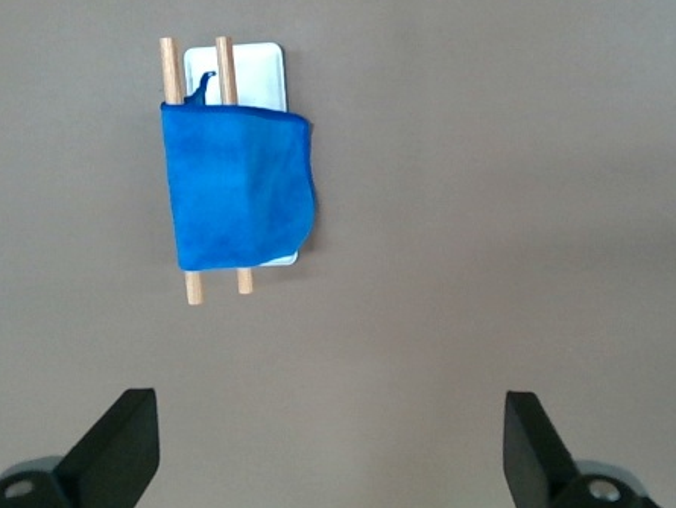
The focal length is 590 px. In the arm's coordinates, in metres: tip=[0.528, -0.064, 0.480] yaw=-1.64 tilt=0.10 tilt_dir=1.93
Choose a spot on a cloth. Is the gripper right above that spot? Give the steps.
Cloth: pixel (239, 174)
Where the gripper would land: (397, 203)
Error right in the image ~ -0.140 m
Error up in the image ~ 0.043 m
Image right, in the arm's axes = (cos(yaw), sin(yaw)) = (cos(-1.64), sin(-1.64)) = (-0.069, -0.998)
Image up, in the arm's axes = (-sin(yaw), cos(yaw)) = (0.998, -0.069)
Move = error right * image right + error up * image up = -0.140 * (-0.069, -0.998) + 0.043 * (0.998, -0.069) = (0.053, 0.137) m
Goal = tip + move = (0.528, -0.064) + (0.053, 0.137) = (0.581, 0.073) m
Length of the move = sqrt(0.053**2 + 0.137**2) = 0.147 m
Lined up (within 0.02 m)? 0.147 >= 0.02, so no
